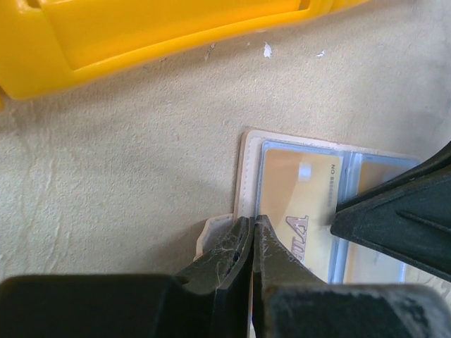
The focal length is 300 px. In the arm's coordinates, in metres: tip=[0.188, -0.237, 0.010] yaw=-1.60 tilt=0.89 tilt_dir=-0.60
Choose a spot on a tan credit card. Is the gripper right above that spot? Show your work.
Tan credit card: at (299, 174)
Where the gripper would land: (245, 219)
Gap right in the image ≈ 0.032 m
Gap up in the image ≈ 0.022 m
Image right, in the arm's axes = (cos(yaw), sin(yaw)) = (cos(-1.60), sin(-1.60)) = (-0.029, -1.000)
Image up, in the arm's axes = (-sin(yaw), cos(yaw)) = (1.000, -0.029)
Move = gap right × image right + gap up × image up = 0.032 × (-0.029, -1.000) + 0.022 × (1.000, -0.029) = (0.021, -0.033) m
Target = tip + move = (0.188, -0.237) + (0.021, -0.033) = (0.209, -0.270) m
Distance to move = √(0.021² + (-0.033)²) = 0.039 m
Lined up (within 0.02 m)? 0.039 ≥ 0.02, so no
